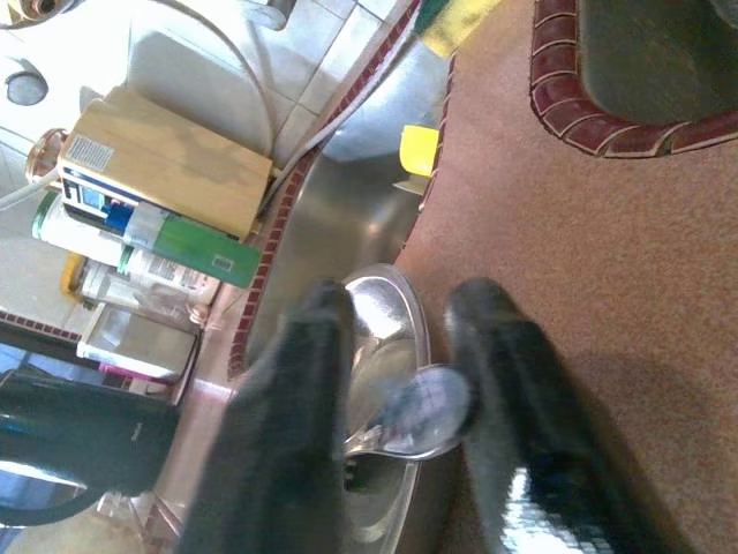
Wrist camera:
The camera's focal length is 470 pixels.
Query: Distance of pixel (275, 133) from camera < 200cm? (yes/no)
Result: Yes.
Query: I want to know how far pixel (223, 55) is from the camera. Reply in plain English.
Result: Seen from the camera, pixel (223, 55) lies at a depth of 0.627m.
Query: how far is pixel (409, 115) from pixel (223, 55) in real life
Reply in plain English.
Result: The Euclidean distance from pixel (223, 55) to pixel (409, 115) measures 0.286m.
